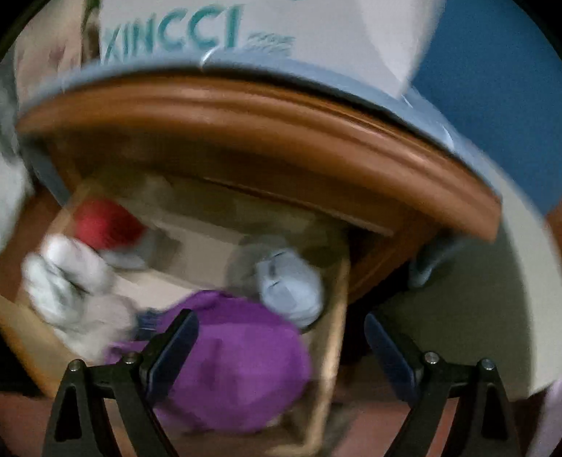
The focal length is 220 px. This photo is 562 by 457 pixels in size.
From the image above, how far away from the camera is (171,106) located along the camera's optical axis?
0.274 ft

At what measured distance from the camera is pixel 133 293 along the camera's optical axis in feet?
0.727

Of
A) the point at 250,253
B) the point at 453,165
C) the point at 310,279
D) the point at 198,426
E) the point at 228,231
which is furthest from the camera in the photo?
the point at 228,231

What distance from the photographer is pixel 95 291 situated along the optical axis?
0.617ft

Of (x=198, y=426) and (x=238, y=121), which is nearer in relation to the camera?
(x=238, y=121)

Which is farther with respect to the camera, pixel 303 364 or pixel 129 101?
pixel 303 364

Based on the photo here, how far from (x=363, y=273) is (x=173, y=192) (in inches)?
11.41

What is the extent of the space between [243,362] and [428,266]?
0.621 feet

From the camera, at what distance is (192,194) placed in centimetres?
31.9

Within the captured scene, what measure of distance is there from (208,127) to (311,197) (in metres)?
0.083

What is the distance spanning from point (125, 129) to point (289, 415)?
10.99 inches

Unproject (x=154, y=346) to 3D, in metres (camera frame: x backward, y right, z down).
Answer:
(-0.070, -0.051, 0.046)

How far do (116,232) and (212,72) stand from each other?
191mm

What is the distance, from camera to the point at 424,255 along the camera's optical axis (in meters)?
0.180

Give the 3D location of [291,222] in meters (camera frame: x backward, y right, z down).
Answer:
(-0.318, 0.015, -0.009)

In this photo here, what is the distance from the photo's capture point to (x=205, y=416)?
110mm

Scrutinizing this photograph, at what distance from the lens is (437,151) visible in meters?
0.083

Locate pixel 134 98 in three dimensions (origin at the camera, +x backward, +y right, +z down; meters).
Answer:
(-0.082, -0.074, -0.069)

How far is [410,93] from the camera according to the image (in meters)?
0.164

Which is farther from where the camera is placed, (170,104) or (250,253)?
(250,253)

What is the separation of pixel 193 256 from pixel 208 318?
0.113 meters

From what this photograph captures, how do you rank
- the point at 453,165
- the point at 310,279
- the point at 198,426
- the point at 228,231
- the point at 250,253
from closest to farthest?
the point at 453,165
the point at 198,426
the point at 310,279
the point at 250,253
the point at 228,231

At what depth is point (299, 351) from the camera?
0.537ft
